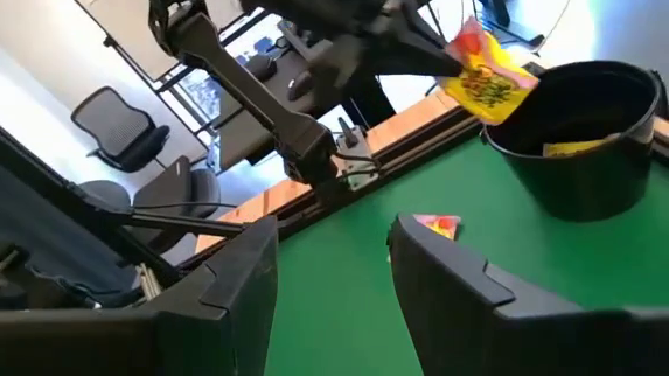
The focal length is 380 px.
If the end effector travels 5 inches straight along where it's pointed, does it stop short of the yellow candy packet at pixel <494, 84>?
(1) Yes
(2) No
1
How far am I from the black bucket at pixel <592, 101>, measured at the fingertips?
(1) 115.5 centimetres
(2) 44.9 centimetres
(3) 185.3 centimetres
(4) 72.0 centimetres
2
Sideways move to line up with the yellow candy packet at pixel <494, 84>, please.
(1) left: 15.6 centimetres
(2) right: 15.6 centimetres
2
